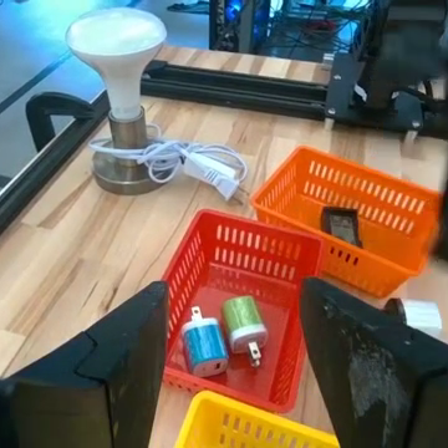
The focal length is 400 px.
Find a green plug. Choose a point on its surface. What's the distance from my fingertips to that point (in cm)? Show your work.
Where the fingertips would meet: pixel (239, 298), depth ≈ 11.0 cm
Green plug: pixel (243, 322), depth ≈ 30.8 cm
Forward = object depth - fingertip depth = 30.8 - 11.0 = 19.8 cm
Right of the fingertips ≈ 2.2 cm
Down from the fingertips ≈ 5.3 cm
Distance = sqrt(forward^2 + right^2 + down^2) = sqrt(19.8^2 + 2.2^2 + 5.3^2) = 20.6 cm
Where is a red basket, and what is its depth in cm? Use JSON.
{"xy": [230, 266], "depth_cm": 38.0}
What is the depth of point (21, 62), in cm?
260.8
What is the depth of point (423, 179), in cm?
47.2
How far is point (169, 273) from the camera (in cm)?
31.4
